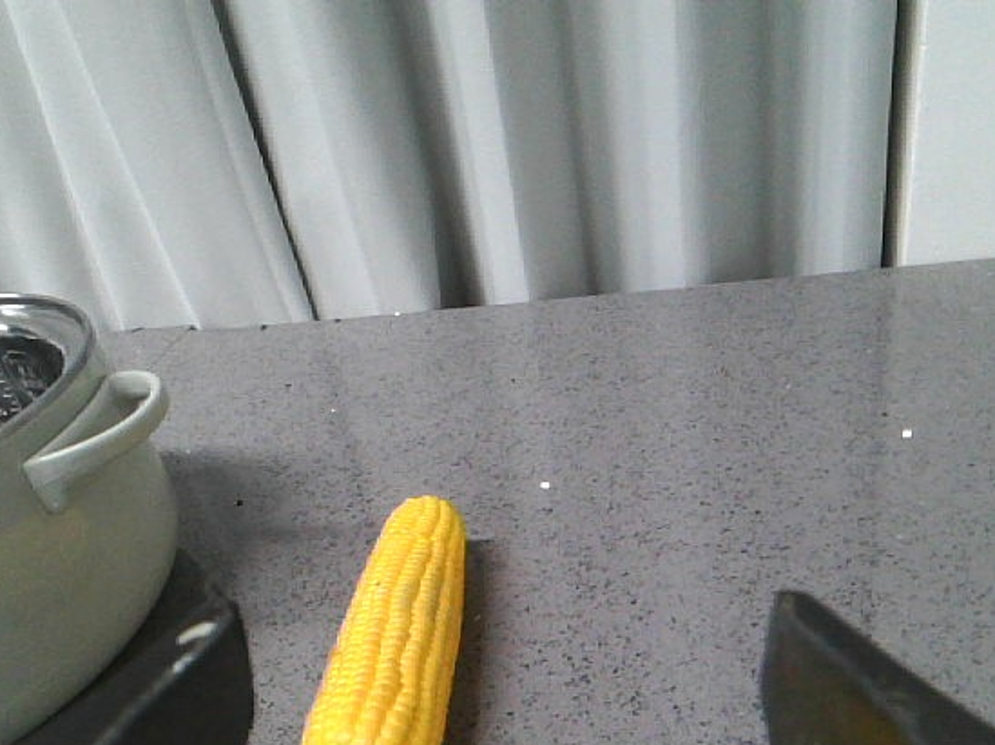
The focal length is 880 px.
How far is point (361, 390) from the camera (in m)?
0.620
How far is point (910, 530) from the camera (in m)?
0.411
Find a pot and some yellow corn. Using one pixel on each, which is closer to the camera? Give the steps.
Pot: at (46, 508), depth ≈ 35.3 cm
Yellow corn: at (376, 724), depth ≈ 30.3 cm
Comparison: 30.3 < 35.3
Answer: yellow corn
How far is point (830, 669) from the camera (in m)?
0.095
